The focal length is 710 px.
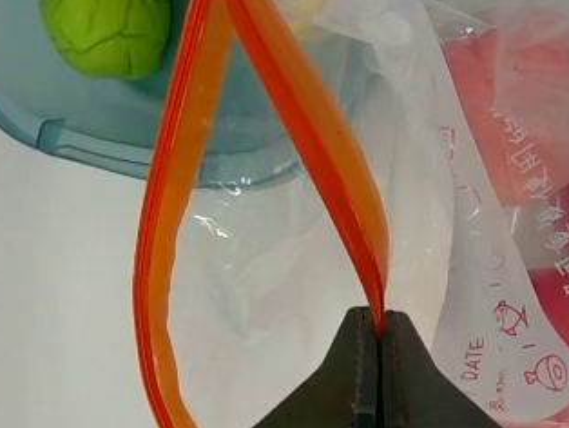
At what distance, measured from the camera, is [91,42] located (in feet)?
1.301

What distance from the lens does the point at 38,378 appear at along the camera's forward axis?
1.673 feet

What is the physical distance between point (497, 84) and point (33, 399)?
398mm

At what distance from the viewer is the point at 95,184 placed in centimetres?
47.9

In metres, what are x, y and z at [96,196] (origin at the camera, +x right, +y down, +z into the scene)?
(-0.119, -0.011, 0.479)

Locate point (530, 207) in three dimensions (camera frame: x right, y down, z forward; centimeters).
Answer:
(9.1, -0.2, 25.3)

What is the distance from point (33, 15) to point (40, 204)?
130 millimetres

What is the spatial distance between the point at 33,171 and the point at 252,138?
232 mm

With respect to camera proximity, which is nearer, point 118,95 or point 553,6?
point 553,6

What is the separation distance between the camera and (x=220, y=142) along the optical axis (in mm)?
336

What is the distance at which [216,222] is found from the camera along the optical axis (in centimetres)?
42.5

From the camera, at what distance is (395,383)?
0.099 metres

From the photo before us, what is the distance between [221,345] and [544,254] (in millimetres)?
235

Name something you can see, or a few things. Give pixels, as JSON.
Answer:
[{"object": "zipper", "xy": [183, 153]}]

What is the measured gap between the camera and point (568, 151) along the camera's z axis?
0.259 metres

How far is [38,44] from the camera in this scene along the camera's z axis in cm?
42.9
